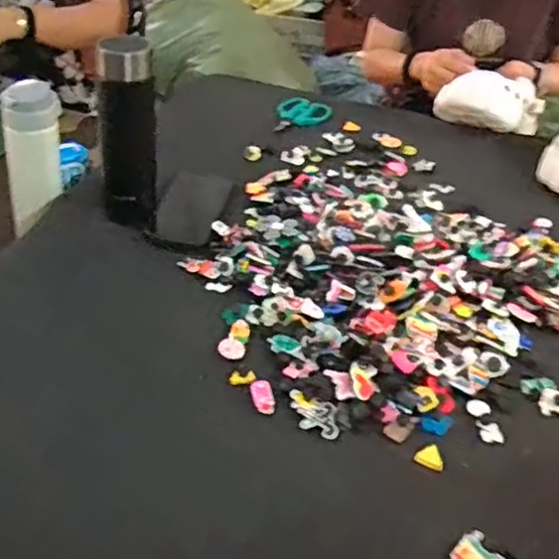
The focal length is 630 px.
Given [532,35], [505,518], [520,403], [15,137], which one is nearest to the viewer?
[505,518]

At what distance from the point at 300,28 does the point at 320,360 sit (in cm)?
228.0

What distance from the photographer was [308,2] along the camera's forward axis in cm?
252.8

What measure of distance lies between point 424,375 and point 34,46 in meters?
0.980

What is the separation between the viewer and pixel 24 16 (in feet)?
3.682

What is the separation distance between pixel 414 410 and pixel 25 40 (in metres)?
0.981

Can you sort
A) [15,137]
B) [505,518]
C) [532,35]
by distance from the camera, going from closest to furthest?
[505,518] < [15,137] < [532,35]

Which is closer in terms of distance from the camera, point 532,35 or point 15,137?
point 15,137

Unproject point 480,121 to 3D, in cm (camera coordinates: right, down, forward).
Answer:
(31.1, -24.7, 97.6)

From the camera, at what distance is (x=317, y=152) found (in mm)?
900

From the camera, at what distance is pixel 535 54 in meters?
1.144

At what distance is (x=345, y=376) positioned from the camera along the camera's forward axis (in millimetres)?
565

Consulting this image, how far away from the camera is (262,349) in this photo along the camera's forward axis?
0.591 metres

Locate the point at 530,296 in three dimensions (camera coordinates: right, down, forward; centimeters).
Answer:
(25.8, 1.6, 66.5)

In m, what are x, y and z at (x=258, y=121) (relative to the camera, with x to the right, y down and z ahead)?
(-0.049, -0.371, 1.447)

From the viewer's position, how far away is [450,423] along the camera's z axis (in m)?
0.551

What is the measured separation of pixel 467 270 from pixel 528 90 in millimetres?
477

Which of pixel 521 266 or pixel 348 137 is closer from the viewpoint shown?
pixel 521 266

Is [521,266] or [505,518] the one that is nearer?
[505,518]

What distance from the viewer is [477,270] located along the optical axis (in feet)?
2.233

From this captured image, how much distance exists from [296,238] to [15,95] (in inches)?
14.24

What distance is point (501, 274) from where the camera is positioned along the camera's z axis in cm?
68.1

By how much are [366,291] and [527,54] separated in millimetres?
745
